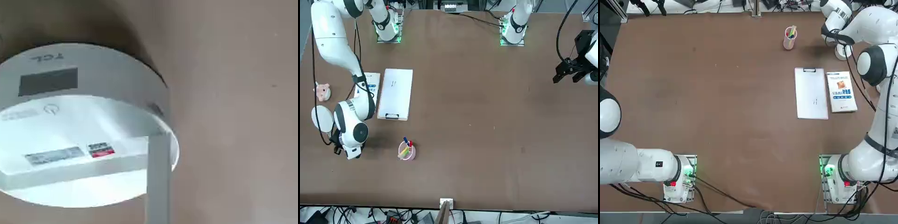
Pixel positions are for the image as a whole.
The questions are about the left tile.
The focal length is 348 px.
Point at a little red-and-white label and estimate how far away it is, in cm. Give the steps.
Location: (102, 149)
Edge pixels: (88, 151), (111, 148)
Span in the image = √((111 - 88)² + (151 - 148)²) = 23 px
Real span ≈ 1.4 cm
Depth = focal length · real span / span in the image = 348 · 1.4 / 23 = 21.2 cm
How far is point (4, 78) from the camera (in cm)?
17.0
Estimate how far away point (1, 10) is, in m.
0.156
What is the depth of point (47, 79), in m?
0.163
